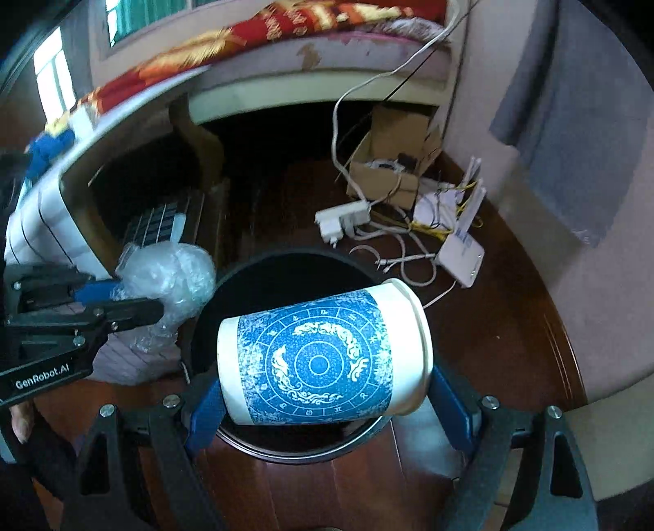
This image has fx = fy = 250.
Ignoring left and right, is the blue-and-white paper cup up or down from the white router in the picture? Down.
Would a 5.8 inches gap between the fingers be too small for the white power strip? Write 1 for yes and 0 for no. 0
Which direction, right or left, gets the white router over to the blue-and-white paper cup? Left.
